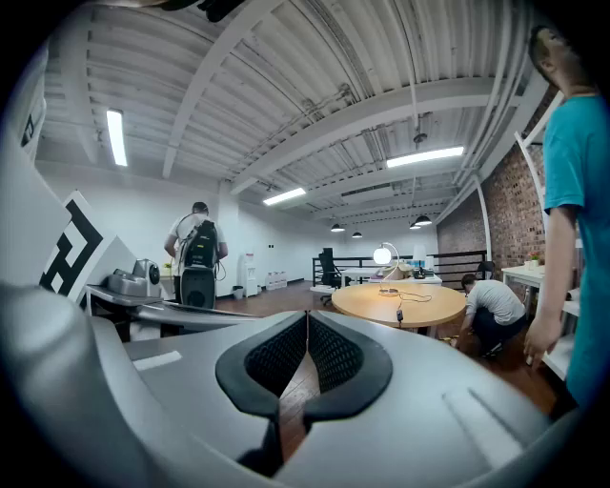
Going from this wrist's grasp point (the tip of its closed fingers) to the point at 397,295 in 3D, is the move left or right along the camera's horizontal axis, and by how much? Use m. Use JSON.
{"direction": "right", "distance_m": 0.689}

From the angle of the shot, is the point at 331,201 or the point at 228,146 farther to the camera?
the point at 331,201

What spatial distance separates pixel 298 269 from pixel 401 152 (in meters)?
4.926

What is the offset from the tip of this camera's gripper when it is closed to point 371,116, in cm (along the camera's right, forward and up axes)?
(76.8, 118.4, 151.3)

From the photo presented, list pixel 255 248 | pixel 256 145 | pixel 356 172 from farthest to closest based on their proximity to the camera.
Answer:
pixel 255 248, pixel 356 172, pixel 256 145

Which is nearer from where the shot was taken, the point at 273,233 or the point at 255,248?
the point at 255,248

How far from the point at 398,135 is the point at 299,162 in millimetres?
1952

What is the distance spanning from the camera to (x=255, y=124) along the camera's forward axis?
177.0 cm

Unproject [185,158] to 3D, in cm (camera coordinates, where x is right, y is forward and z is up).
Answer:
(-249.4, 218.8, 168.9)

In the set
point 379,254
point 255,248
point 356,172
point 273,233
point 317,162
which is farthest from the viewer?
point 273,233

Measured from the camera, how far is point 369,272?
2.238 meters

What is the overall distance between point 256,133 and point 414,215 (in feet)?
18.647

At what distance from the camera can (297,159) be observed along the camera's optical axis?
269.2 cm

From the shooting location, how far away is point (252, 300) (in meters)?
3.147

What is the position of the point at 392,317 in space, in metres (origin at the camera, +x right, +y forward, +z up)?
(0.423, 0.598, -0.383)

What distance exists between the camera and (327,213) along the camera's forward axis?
574.4 centimetres

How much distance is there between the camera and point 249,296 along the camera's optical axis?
3.437 meters

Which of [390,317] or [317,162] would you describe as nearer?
[390,317]

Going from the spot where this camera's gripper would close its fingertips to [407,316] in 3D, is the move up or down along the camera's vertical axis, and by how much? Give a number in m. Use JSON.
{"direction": "down", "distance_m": 0.329}

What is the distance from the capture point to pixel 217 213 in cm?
314.1

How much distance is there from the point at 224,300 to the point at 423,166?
538.0 cm

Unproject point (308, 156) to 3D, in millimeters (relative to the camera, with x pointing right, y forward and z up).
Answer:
(35, 2627, 1676)

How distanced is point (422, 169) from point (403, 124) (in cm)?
130.1

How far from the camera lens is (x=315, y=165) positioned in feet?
9.606

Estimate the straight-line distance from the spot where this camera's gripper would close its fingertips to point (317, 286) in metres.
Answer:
4.273

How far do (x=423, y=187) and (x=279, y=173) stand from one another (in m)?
4.177

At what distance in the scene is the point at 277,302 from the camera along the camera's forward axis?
309.9 centimetres
